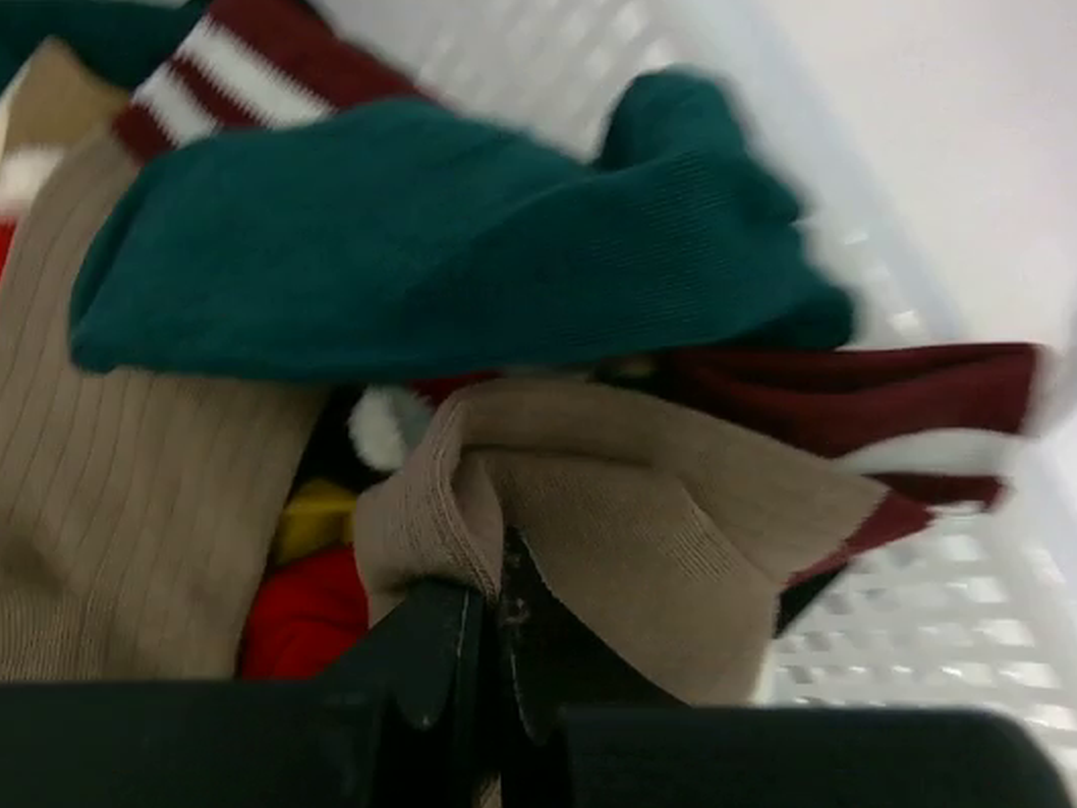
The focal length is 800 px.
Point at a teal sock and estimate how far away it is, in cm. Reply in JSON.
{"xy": [432, 241], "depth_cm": 12.3}
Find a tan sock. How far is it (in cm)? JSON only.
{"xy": [634, 528], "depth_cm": 13.7}
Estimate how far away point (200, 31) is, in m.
0.192
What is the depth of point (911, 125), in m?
0.289
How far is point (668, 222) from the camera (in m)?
0.117
